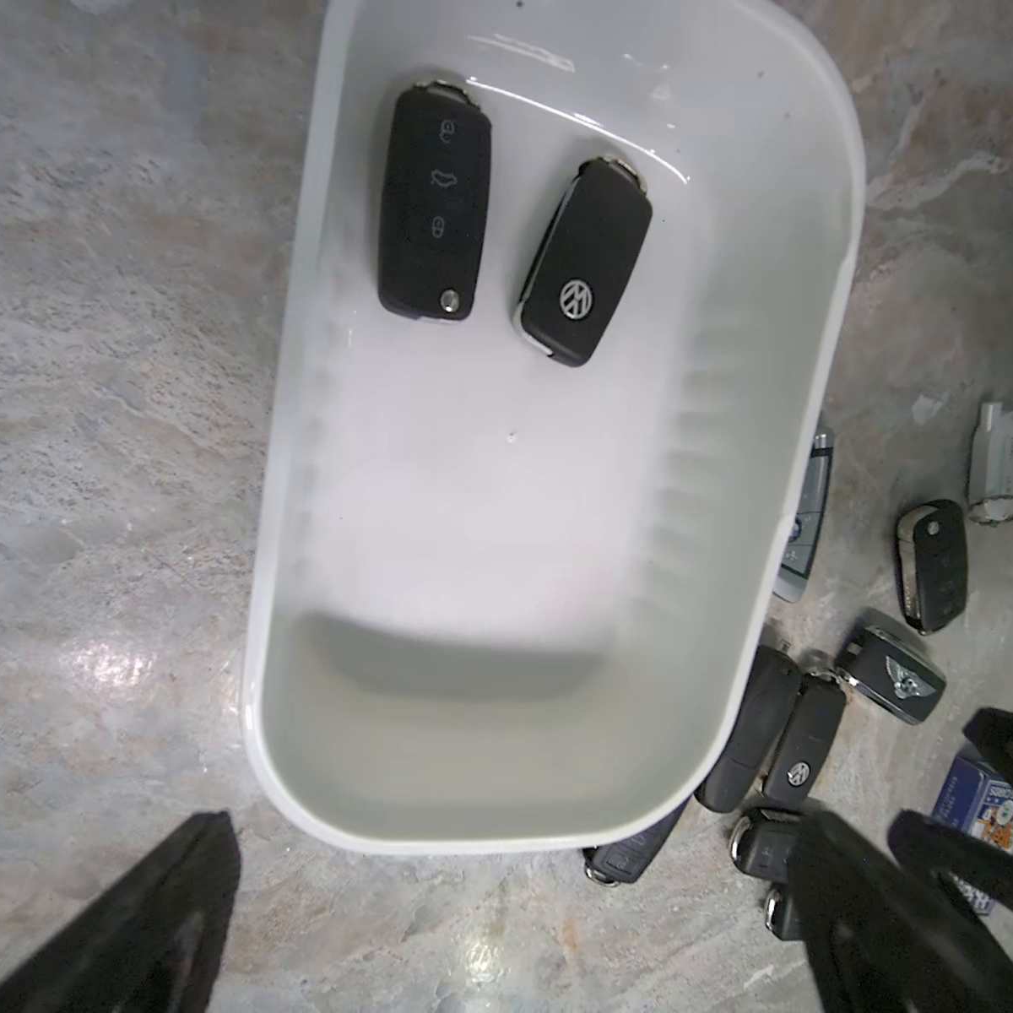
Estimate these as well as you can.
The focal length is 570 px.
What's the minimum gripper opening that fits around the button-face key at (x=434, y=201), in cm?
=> 3.5 cm.
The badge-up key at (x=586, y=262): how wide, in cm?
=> 3.4 cm.
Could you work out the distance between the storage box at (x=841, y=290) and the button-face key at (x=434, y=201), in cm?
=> 13.2 cm.
